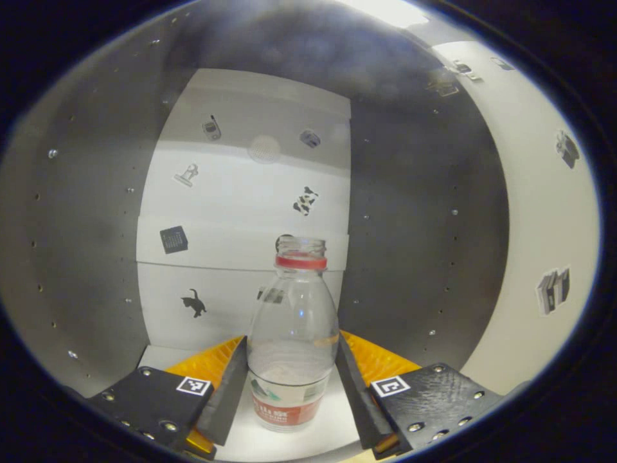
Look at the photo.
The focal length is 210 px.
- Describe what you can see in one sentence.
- A clear, capless plastic bottle stands between two black-and-orange gripper fingers inside a grey and white enclosure decorated with small black-and-white stickers.
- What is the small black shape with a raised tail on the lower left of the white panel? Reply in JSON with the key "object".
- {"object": "cat sticker"}
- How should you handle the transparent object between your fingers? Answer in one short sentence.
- Grip it gently around its sides and keep it upright, since it is thin plastic with an open top.
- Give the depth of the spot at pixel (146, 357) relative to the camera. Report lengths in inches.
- about 7.3 inches
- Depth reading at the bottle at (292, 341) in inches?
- about 4.0 inches
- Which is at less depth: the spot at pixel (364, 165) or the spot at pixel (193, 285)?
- the spot at pixel (193, 285)
